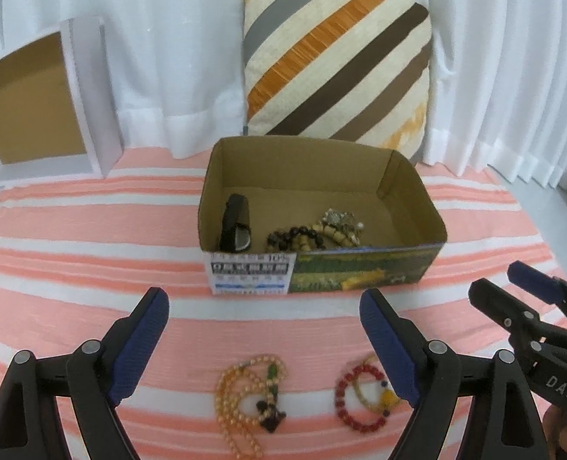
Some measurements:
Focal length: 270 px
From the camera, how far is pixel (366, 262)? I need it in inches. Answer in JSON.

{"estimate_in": 10.8}

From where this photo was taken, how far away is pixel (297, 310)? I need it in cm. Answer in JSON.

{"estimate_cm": 29.5}

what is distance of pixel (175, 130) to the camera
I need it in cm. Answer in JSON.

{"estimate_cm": 44.5}

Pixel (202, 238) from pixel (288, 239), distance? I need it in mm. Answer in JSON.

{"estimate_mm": 126}

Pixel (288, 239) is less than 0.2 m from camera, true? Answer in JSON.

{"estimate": false}

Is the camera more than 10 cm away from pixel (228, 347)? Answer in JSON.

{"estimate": true}

